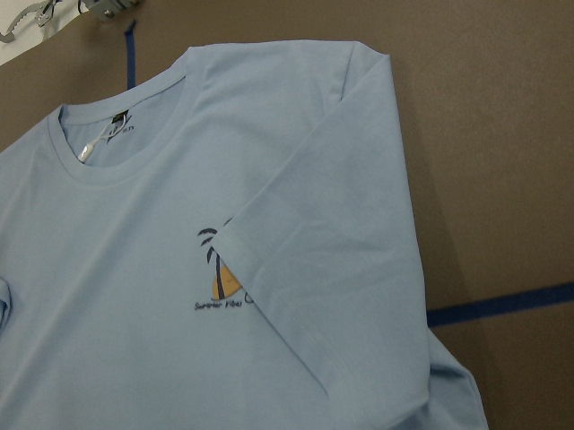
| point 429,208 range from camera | 26.7cm |
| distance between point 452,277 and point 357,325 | 6.5cm |
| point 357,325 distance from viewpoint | 25.8cm |
